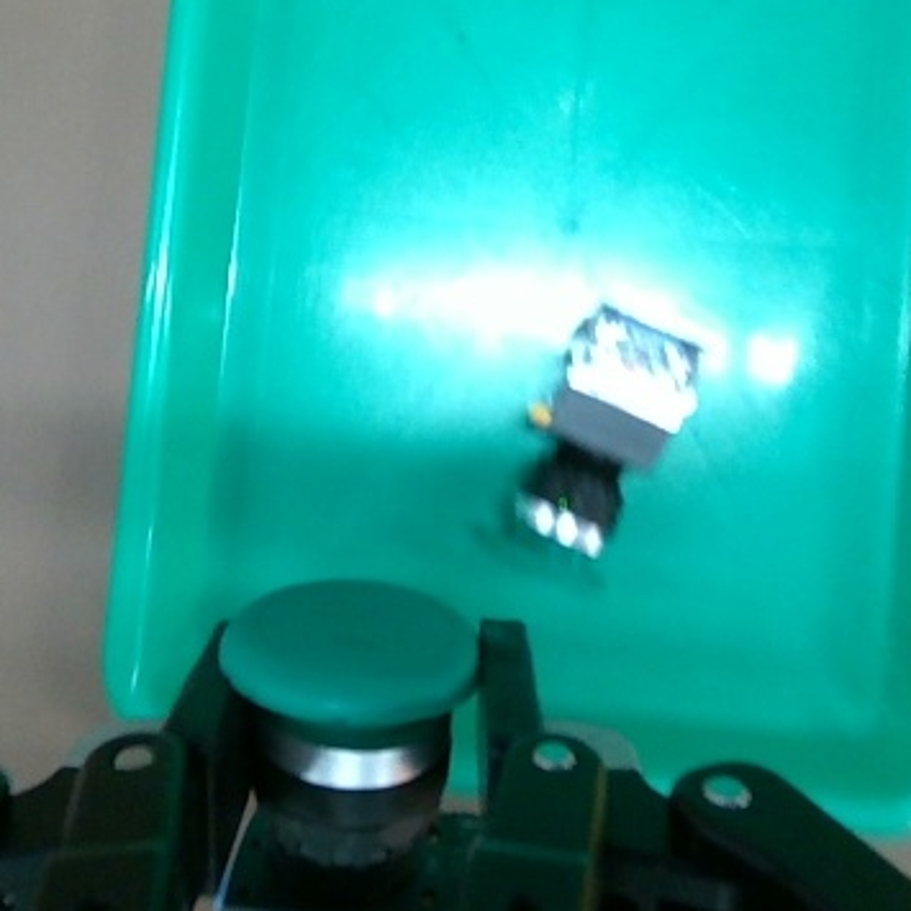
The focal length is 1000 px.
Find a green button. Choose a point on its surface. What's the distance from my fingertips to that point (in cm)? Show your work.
Where the fingertips would meet: pixel (374, 684), depth ~ 16.4 cm
Green button: pixel (340, 653), depth ~ 13.6 cm
Ahead = object depth - fingertip depth = 13.6 - 16.4 = -2.8 cm
Right of the fingertips ~ -0.3 cm
Down from the fingertips ~ -1.4 cm
Straight-line distance = sqrt(ahead**2 + right**2 + down**2) = sqrt((-2.8)**2 + (-0.3)**2 + (-1.4)**2) = 3.1 cm
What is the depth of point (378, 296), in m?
0.312
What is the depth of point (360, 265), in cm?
31.2
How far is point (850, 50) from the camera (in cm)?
30.9
